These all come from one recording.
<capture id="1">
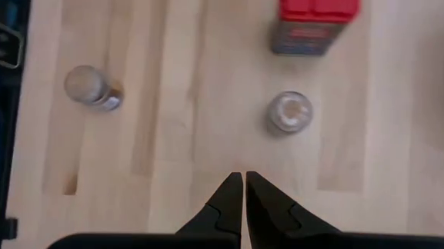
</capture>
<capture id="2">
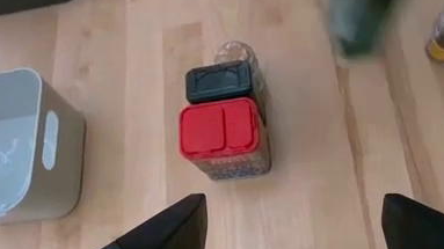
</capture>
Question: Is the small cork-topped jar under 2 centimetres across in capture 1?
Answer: No

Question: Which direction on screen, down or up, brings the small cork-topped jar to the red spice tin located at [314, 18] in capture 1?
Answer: Up

